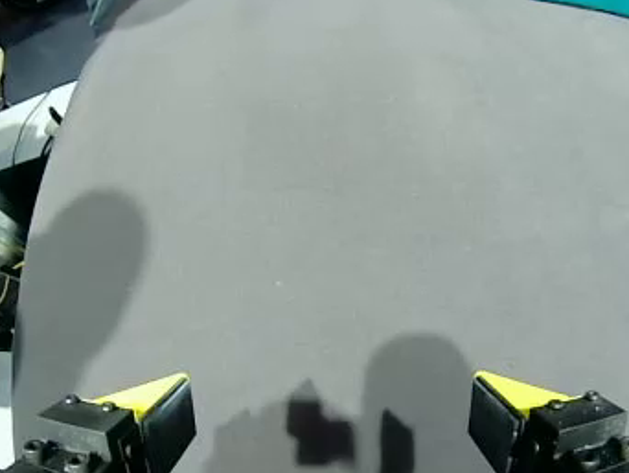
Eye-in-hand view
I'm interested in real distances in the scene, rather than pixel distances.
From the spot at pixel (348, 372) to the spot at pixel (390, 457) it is 6.4 cm.
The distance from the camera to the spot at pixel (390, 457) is 21.7 cm.
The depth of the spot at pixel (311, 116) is 33.5 cm.
